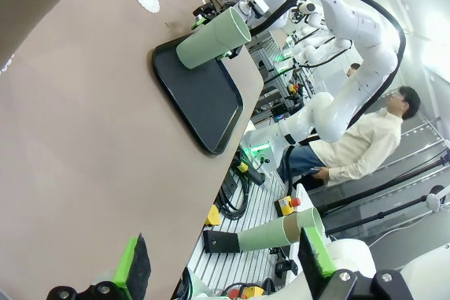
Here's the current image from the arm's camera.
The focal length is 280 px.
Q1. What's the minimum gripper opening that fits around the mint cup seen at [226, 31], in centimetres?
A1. 7.5 cm

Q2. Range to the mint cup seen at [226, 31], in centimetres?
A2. 55.6 cm

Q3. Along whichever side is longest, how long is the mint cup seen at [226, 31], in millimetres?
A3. 167 mm

